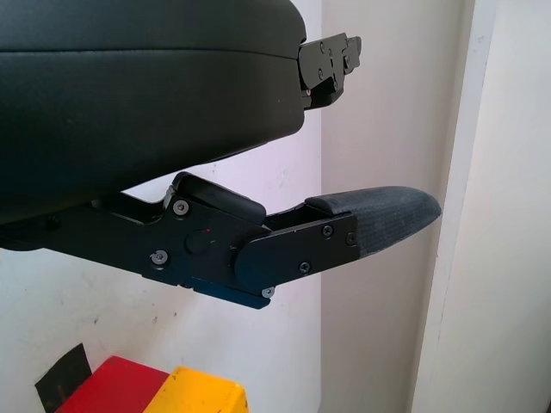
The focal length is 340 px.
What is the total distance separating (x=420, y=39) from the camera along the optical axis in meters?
0.459

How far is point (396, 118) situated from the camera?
507mm

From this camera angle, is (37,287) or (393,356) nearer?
(37,287)

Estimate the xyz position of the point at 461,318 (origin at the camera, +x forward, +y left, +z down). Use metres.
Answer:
(0.630, -0.350, 0.215)

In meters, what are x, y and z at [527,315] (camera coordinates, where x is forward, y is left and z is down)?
(0.593, -0.448, 0.196)

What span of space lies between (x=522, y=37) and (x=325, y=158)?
0.309m

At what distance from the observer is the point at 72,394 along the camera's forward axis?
0.554 feet

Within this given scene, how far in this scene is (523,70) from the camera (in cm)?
45.8

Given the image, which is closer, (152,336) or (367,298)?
(152,336)

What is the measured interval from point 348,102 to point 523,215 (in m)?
0.331

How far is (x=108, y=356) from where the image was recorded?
0.192m

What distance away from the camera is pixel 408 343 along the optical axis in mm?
668

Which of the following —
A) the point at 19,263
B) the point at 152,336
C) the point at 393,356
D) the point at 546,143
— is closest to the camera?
the point at 19,263

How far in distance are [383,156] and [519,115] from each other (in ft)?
0.634

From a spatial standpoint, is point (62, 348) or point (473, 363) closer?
point (62, 348)

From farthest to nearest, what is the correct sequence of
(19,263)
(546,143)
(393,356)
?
(393,356)
(546,143)
(19,263)

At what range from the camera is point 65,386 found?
0.166 metres

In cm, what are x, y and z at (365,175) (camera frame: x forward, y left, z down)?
(55.5, -14.9, -4.9)

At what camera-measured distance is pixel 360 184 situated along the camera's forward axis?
563 mm

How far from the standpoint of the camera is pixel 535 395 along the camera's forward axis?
65.1 cm

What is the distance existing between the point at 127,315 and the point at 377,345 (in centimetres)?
61.9

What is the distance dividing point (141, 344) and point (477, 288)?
59.1 centimetres
